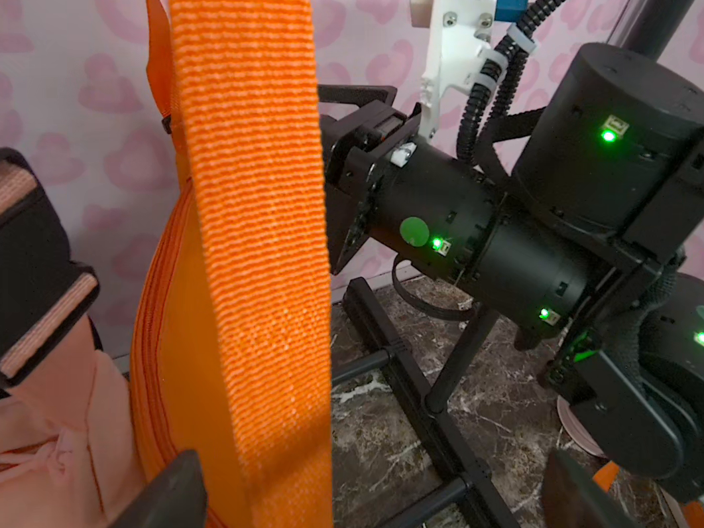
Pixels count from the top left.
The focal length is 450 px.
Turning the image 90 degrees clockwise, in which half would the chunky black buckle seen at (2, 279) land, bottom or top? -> top
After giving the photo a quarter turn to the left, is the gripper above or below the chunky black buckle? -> above
